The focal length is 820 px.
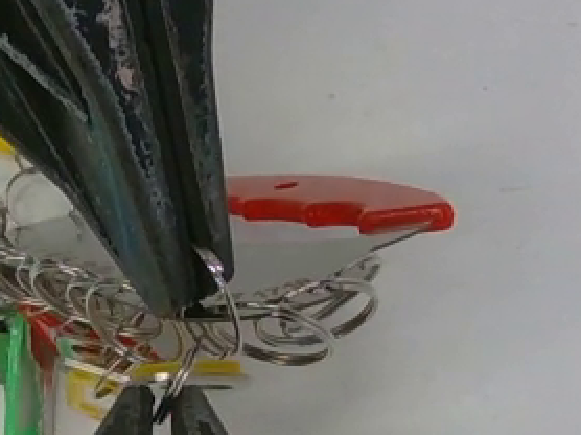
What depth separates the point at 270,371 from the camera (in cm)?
26.1

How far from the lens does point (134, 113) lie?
0.378ft

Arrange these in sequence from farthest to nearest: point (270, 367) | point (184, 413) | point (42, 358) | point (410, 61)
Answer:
point (410, 61), point (270, 367), point (42, 358), point (184, 413)

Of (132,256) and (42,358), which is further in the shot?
(42,358)

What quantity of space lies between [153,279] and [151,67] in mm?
34

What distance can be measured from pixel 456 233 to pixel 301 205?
0.382ft

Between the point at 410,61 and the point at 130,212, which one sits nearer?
the point at 130,212

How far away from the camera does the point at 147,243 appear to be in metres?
0.125

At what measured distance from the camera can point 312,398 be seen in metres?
0.261

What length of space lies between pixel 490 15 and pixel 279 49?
3.23 inches

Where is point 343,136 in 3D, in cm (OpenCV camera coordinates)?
(1.7, -2.7, 29.2)

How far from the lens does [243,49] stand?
294 mm

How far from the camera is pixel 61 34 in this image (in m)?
0.106

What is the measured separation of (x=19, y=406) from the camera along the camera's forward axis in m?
0.228

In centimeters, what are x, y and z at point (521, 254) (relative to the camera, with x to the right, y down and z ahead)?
(7.8, 1.3, 29.4)

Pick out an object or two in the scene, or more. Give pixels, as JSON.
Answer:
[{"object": "red strap", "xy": [341, 201]}, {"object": "keyring", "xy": [70, 295]}, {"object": "small ring", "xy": [187, 364]}]

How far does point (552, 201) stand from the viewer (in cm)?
30.4
